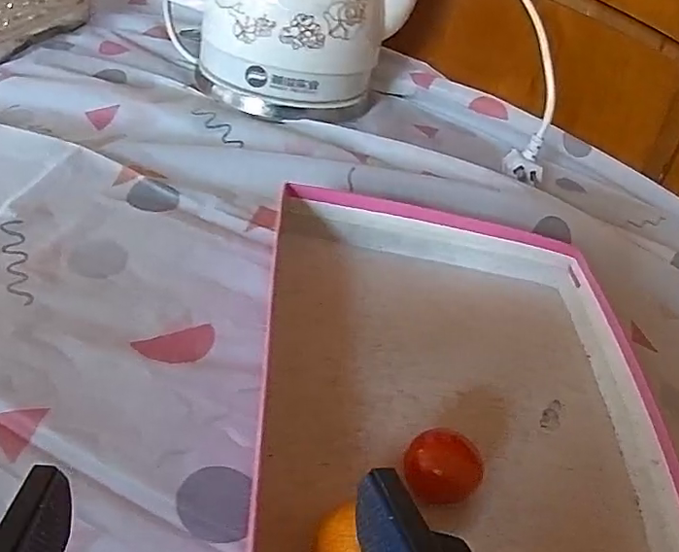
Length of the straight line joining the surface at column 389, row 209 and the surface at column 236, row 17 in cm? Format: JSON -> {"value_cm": 20.8}
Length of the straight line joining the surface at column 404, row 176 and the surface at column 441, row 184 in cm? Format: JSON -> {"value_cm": 2.6}
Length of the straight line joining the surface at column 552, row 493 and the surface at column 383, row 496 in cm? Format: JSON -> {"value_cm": 16.6}
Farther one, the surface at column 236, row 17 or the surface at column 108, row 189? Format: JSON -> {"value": "surface at column 236, row 17"}
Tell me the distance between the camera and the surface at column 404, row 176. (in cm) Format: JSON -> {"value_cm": 39.1}
